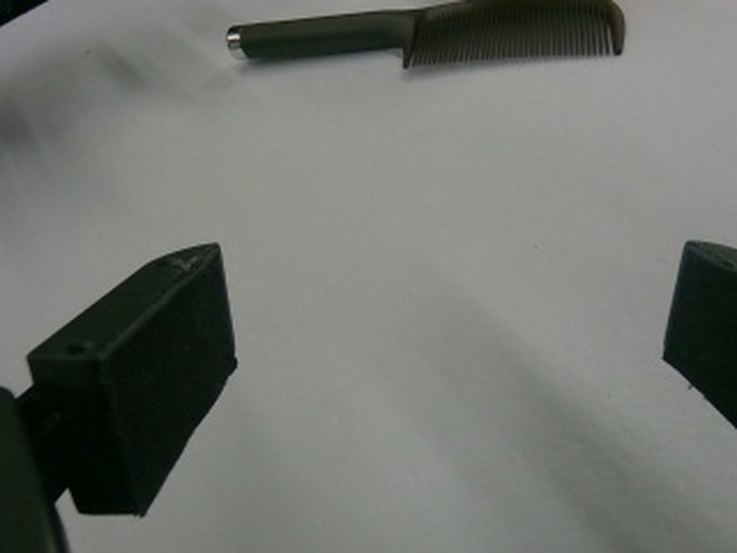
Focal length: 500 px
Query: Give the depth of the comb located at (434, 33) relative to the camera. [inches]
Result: 10.1 in
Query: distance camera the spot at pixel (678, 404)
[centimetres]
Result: 13.1 cm
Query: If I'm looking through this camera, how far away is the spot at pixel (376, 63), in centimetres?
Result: 27.5 cm
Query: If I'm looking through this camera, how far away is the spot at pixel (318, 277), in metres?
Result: 0.200 m
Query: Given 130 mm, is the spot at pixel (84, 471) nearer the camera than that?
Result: yes
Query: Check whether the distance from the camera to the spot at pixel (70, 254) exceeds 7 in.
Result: yes
